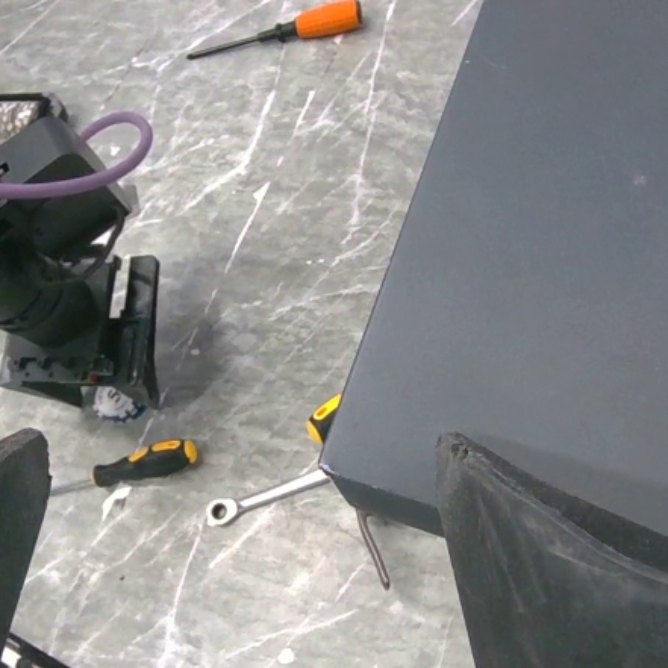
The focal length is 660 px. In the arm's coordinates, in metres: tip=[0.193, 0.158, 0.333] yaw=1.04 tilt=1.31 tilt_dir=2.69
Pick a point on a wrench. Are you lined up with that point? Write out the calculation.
Wrench: at (226, 508)
Spot straight below the gripper: (388, 584)
Error right in the image: about -0.117 m
Error up in the image: about 0.060 m
Image right, in the arm's axes = (cos(yaw), sin(yaw)) = (cos(1.04), sin(1.04)) = (0.506, 0.862)
Image up, in the arm's axes = (-sin(yaw), cos(yaw)) = (-0.862, 0.506)
Move = error right * image right + error up * image up = -0.117 * (0.506, 0.862) + 0.060 * (-0.862, 0.506) = (-0.111, -0.070) m
Goal = tip + move = (0.193, 0.158) + (-0.111, -0.070) = (0.082, 0.088) m
Distance to move = sqrt((-0.111)^2 + (-0.070)^2) = 0.131 m
Lined up (within 0.02 m)? 0.131 >= 0.02, so no
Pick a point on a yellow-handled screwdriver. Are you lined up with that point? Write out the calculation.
Yellow-handled screwdriver: at (168, 455)
Spot straight below the gripper: (388, 584)
Error right in the image: about -0.155 m
Error up in the image: about 0.097 m
Image right, in the arm's axes = (cos(yaw), sin(yaw)) = (cos(1.04), sin(1.04)) = (0.506, 0.862)
Image up, in the arm's axes = (-sin(yaw), cos(yaw)) = (-0.862, 0.506)
Move = error right * image right + error up * image up = -0.155 * (0.506, 0.862) + 0.097 * (-0.862, 0.506) = (-0.162, -0.085) m
Goal = tip + move = (0.193, 0.158) + (-0.162, -0.085) = (0.031, 0.073) m
Distance to move = sqrt((-0.162)^2 + (-0.085)^2) = 0.183 m
Lined up (within 0.02 m)? 0.183 >= 0.02, so no
